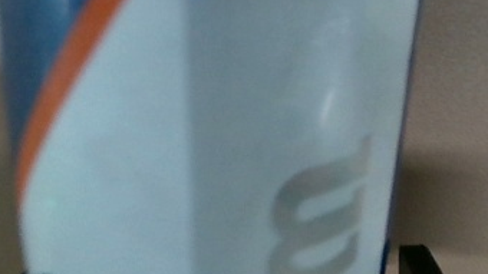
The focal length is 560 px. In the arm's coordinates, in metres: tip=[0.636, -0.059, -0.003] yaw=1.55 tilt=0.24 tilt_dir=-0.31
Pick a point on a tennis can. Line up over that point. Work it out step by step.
Tennis can: pixel (198, 69)
Spot straight below the gripper: (236, 257)
Error right in the picture ≈ 0.002 m
Error up in the picture ≈ 0.079 m
Picture right, in the arm's axes = (cos(yaw), sin(yaw)) = (cos(1.55), sin(1.55)) = (0.021, 1.000)
Picture up, in the arm's axes = (-sin(yaw), cos(yaw)) = (-1.000, 0.021)
Move = error right × picture right + error up × picture up = 0.002 × (0.021, 1.000) + 0.079 × (-1.000, 0.021) = (-0.079, 0.004) m
Target = tip + move = (0.636, -0.059) + (-0.079, 0.004) = (0.557, -0.055) m
Distance to move = √((-0.079)² + 0.004²) = 0.079 m
Already lined up (within 0.02 m)? 0.079 ≥ 0.02, so no
